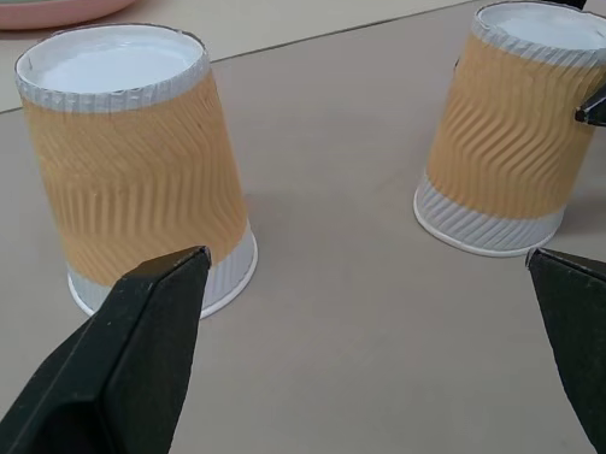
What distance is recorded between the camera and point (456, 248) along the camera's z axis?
0.231 meters

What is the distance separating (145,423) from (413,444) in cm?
12.1

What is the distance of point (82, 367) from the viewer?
0.061 metres

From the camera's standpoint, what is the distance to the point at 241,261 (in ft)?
0.711

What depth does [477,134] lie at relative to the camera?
0.684 feet

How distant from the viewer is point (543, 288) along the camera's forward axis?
9.7cm

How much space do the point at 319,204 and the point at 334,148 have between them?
50 millimetres

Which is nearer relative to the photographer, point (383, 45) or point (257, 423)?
point (257, 423)

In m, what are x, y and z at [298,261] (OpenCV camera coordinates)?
(-0.002, 0.017, 0.226)

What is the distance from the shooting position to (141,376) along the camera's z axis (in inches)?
2.64

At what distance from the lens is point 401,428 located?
16.6cm

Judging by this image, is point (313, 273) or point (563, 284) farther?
point (313, 273)

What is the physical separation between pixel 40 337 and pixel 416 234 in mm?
173

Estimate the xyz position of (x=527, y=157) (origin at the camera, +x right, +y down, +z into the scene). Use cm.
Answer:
(9.8, -3.1, 20.3)

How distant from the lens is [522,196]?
21.4cm

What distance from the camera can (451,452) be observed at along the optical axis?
0.158 m

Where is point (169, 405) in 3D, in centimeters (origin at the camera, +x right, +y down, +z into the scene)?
(-2.2, 2.9, 7.7)

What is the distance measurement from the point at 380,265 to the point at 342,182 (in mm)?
63

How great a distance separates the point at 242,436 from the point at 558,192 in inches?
6.86

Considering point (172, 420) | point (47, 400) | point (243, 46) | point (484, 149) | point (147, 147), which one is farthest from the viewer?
point (243, 46)

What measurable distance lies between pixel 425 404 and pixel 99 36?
0.184m

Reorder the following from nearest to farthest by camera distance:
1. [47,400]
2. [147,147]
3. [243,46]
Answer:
[47,400] < [147,147] < [243,46]

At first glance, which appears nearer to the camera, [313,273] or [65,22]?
[313,273]
